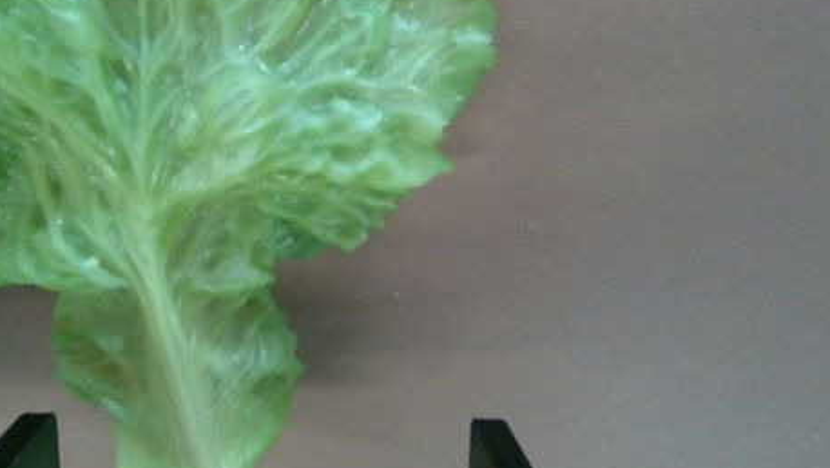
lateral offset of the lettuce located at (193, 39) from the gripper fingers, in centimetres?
1.1 cm to the left, roughly.
